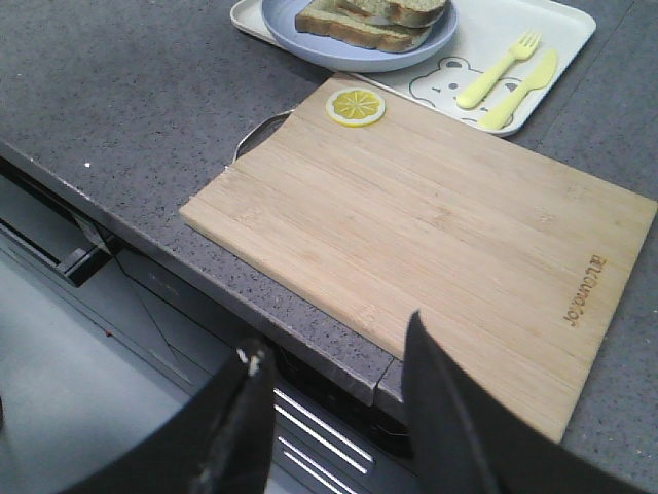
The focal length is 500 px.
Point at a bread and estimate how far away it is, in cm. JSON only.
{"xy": [321, 20], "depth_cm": 56.9}
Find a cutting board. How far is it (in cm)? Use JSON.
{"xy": [405, 213], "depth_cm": 42.4}
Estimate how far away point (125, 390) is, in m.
1.183
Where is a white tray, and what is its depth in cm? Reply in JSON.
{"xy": [489, 25], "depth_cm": 61.8}
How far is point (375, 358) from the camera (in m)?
0.364
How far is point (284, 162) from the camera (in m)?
0.462
